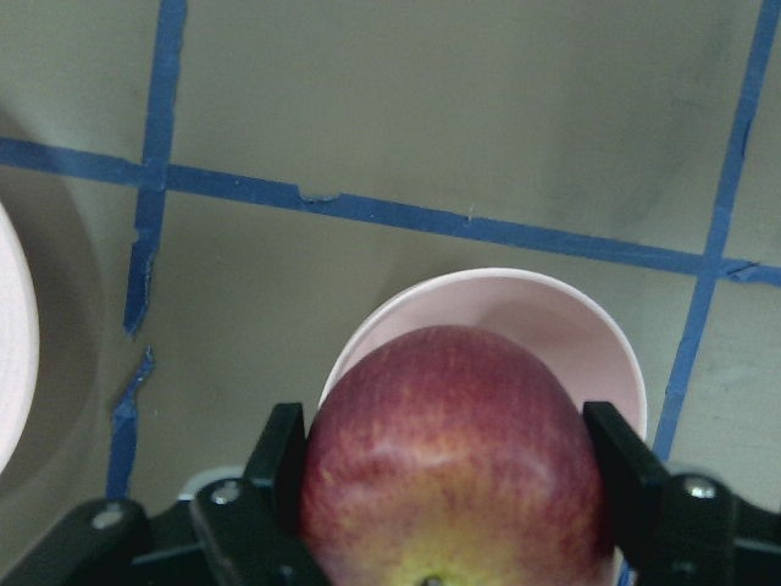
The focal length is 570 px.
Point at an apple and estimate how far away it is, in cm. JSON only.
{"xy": [452, 473], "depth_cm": 11.4}
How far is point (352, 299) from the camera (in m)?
0.237
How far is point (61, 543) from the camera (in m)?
0.094
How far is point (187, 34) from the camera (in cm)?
20.9
